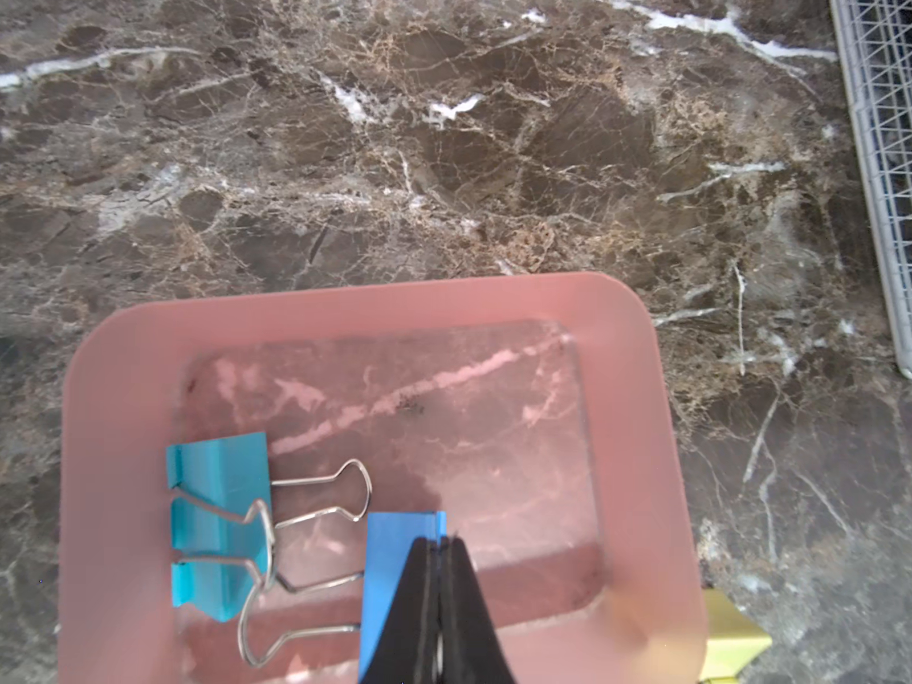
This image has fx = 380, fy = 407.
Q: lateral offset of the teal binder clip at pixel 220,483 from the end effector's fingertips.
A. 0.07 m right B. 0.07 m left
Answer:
B.
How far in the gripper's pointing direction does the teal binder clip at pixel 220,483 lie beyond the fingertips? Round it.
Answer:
0.03 m
